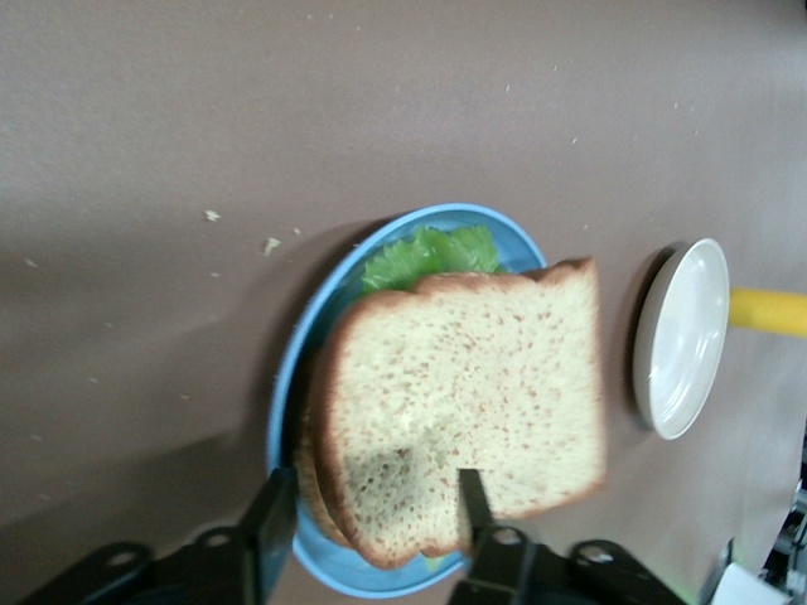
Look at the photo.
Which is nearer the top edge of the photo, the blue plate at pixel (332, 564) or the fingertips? The fingertips are closer to the top edge than the blue plate at pixel (332, 564).
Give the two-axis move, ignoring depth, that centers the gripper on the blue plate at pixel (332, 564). Roughly 2.5 cm to the left and 6.2 cm down.
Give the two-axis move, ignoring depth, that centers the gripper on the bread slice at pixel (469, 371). Roughly 3.6 cm to the right and 3.3 cm up.
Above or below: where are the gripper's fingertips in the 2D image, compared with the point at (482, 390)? The gripper's fingertips appear below the point at (482, 390) in the 2D image.
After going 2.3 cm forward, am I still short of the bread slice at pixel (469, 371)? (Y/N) Y
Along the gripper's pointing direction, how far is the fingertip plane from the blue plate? 5.6 cm in the pointing direction.
